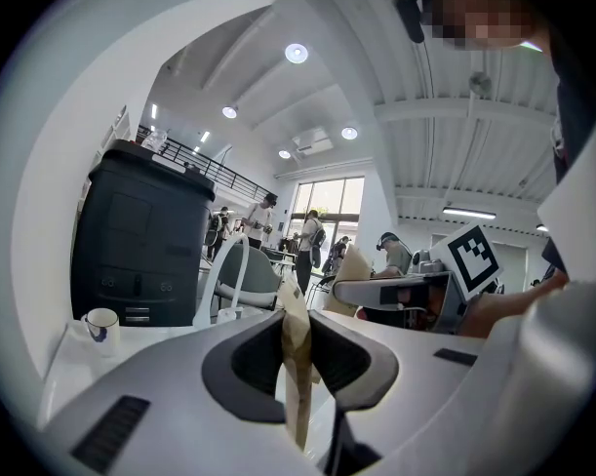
Weighing the surface at 334,292 against the flat beige wrapped toothbrush at 297,363 for camera distance, the nearer is the flat beige wrapped toothbrush at 297,363.
Measured point to point, the surface at 326,111 and the flat beige wrapped toothbrush at 297,363 are 543cm apart.
The distance from the camera to the surface at 326,111 is 369cm.
